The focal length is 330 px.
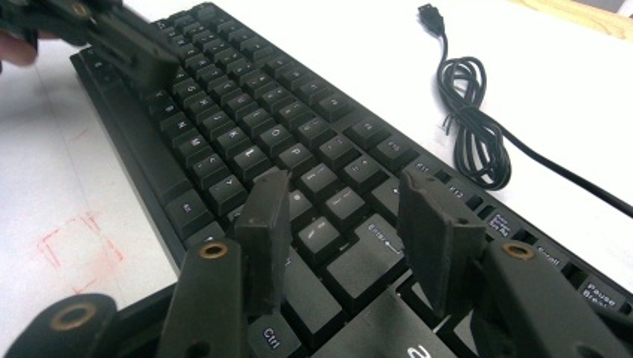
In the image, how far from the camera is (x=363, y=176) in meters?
0.153

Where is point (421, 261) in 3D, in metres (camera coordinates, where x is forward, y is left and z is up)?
(0.085, -0.028, -0.022)

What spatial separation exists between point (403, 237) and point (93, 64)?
255 mm

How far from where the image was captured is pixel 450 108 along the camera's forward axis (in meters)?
0.211

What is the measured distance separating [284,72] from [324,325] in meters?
0.161

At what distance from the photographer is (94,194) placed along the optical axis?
183 millimetres

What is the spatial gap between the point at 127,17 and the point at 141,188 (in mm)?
99

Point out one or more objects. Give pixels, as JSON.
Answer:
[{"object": "cable", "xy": [474, 127]}]

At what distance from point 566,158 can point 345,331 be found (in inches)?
6.51

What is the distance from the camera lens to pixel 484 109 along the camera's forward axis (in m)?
0.216

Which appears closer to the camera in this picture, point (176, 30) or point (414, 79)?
point (414, 79)

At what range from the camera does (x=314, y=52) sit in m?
0.265

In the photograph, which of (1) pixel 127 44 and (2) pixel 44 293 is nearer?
(2) pixel 44 293

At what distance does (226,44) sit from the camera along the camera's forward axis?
240 millimetres

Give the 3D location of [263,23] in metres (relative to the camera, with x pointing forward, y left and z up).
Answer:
(0.301, 0.049, 0.145)

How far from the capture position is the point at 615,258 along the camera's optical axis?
147 millimetres

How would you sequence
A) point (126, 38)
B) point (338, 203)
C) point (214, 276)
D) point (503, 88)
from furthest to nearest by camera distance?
point (503, 88) > point (126, 38) > point (338, 203) > point (214, 276)

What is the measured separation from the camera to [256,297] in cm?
7.7
